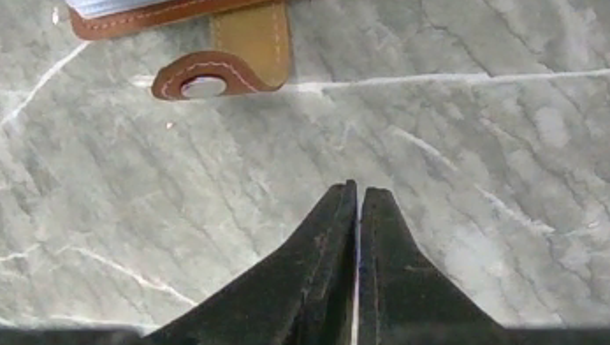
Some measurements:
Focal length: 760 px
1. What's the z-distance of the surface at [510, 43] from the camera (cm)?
17.2 cm
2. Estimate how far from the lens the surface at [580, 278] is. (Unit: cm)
18.3 cm
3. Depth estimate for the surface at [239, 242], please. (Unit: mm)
222 mm
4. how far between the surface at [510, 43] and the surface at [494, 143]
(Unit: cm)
2.5 cm
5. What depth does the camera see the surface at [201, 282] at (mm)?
233 mm
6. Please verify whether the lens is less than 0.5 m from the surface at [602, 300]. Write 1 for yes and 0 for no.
1
